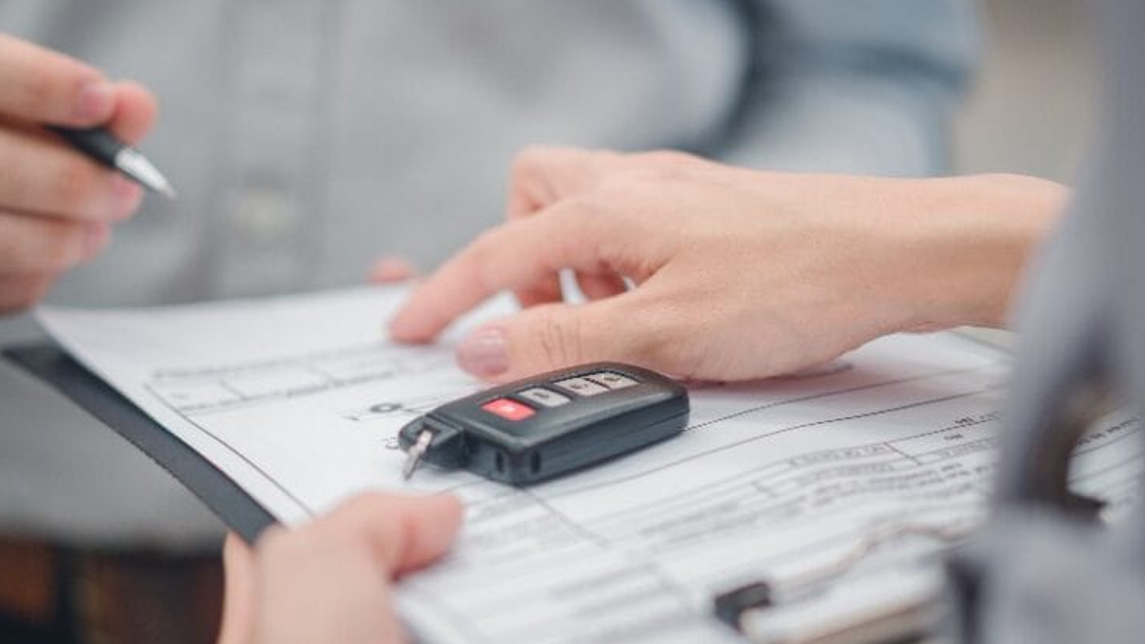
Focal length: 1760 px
What's the real length of the black key remote, longest dimension?
=> 8.0 centimeters
From this vantage point, how far off is the paper document at (595, 531)?
=> 44.9 centimeters
what is distance of the black key remote to the camera
=> 47.6 centimeters
